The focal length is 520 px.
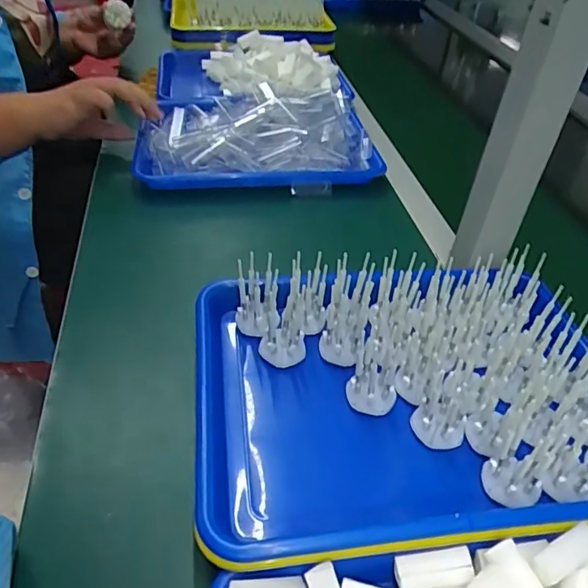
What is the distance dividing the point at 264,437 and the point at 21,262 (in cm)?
72.6

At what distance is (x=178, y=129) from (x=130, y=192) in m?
0.121

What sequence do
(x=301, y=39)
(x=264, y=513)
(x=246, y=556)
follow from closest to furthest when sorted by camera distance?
(x=246, y=556) < (x=264, y=513) < (x=301, y=39)

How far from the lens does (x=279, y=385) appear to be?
43.0 centimetres

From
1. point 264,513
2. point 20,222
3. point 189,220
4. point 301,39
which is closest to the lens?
point 264,513

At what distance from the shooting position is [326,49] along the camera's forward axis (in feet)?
3.332

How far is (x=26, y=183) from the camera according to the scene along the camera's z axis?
2.908ft

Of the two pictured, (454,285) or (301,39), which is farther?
(301,39)

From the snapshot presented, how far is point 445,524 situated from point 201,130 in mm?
572

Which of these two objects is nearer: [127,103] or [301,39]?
[127,103]

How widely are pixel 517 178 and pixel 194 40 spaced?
783 millimetres

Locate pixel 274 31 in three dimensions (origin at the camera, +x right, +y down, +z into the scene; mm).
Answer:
(-38, -501, 984)

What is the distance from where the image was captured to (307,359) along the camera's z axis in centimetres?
44.1

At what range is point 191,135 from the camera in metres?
0.695

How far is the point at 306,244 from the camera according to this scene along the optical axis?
67.4cm

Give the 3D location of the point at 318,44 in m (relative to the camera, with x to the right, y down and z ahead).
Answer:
(0.048, -0.487, 1.005)

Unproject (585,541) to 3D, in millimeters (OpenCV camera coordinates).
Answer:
(178, 151, 314)

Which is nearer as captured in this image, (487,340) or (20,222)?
(487,340)

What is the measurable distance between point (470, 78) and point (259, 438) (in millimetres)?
2220

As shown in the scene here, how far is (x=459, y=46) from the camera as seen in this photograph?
209.5 centimetres

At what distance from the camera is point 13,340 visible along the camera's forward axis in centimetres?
110.0

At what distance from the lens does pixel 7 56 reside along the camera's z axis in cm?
88.0
